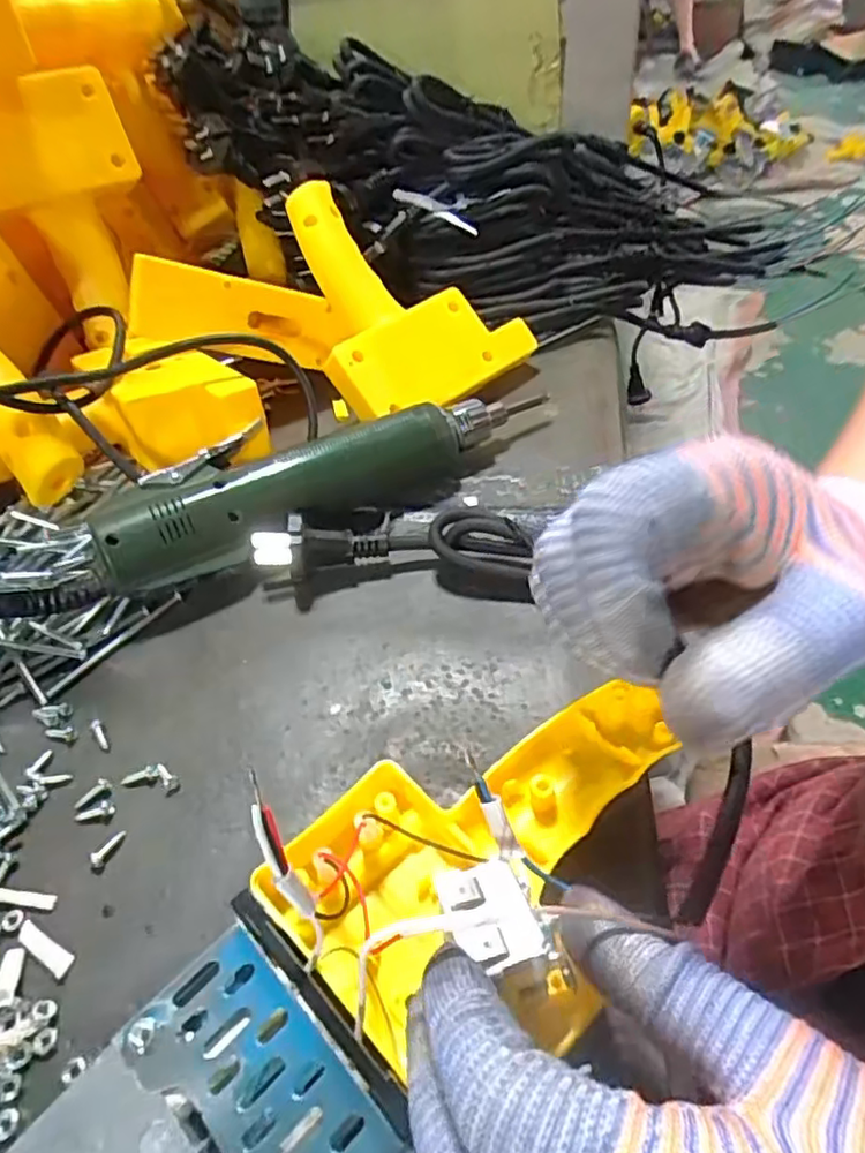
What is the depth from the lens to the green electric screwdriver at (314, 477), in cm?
36.9
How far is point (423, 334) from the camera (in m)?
0.390
